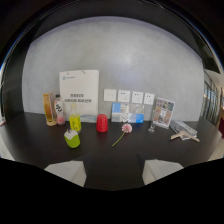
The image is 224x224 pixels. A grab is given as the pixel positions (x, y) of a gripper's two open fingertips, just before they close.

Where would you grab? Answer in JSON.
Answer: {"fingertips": [[62, 138], [80, 135]]}

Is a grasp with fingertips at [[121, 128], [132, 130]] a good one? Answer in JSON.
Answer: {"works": true}

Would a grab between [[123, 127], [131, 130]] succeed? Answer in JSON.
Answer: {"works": false, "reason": "finger_hits_object"}

